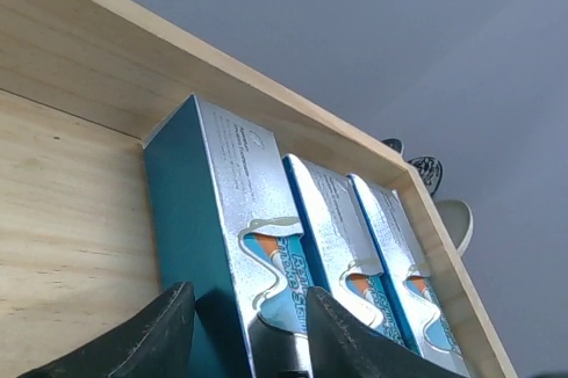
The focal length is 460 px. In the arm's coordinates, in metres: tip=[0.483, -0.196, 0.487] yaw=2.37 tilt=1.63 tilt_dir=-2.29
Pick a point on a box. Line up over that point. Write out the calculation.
Box: at (229, 229)
Going straight down, the gripper lands at: (248, 293)
Gap right in the image ≈ -0.013 m
Gap up in the image ≈ 0.018 m
Image right, in the arm's axes = (cos(yaw), sin(yaw)) = (cos(2.37), sin(2.37)) = (-0.717, 0.697)
Image up, in the arm's axes = (-sin(yaw), cos(yaw)) = (-0.697, -0.717)
Move = gap right * image right + gap up * image up = -0.013 * (-0.717, 0.697) + 0.018 * (-0.697, -0.717) = (-0.003, -0.022) m
Target = tip + move = (0.483, -0.196) + (-0.003, -0.022) = (0.480, -0.218) m
Distance to move = sqrt((-0.003)^2 + (-0.022)^2) = 0.022 m
Lined up to begin with (within 0.02 m)? 0.022 >= 0.02, so no
